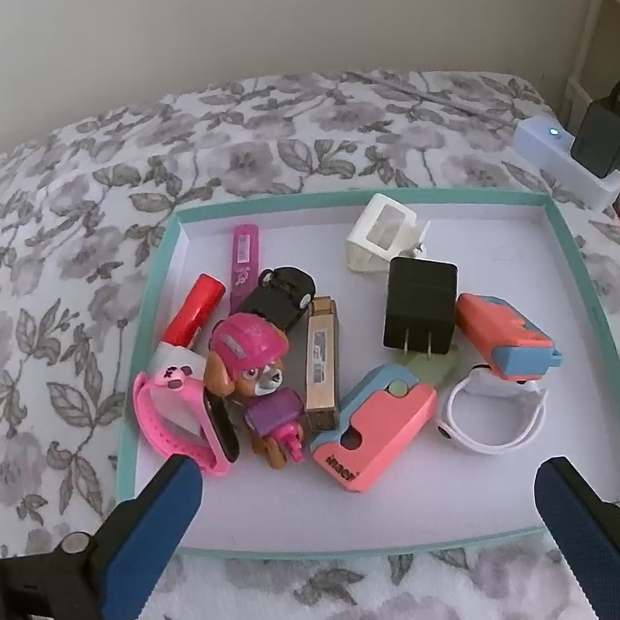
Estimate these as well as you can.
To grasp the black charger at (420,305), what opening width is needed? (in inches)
1.5 inches
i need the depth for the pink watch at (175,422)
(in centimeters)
20.1 centimeters
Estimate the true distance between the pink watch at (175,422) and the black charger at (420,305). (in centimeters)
15.0 centimeters
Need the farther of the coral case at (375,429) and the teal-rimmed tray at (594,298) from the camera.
the teal-rimmed tray
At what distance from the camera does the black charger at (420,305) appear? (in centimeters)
21.8 centimeters
